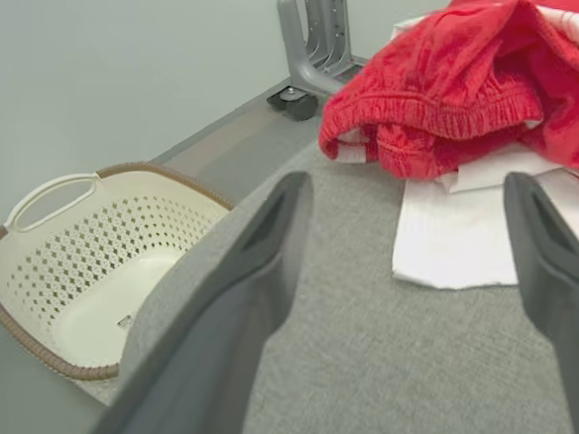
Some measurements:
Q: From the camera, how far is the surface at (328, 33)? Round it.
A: 101 centimeters.
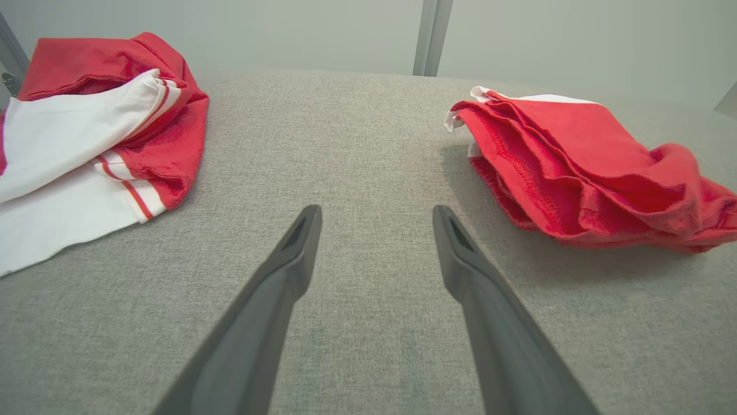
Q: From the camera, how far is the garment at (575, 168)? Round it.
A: 15 centimeters.
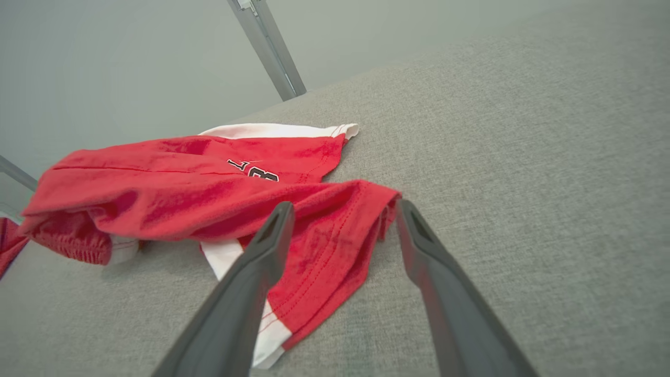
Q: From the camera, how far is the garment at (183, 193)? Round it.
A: 17 centimeters.
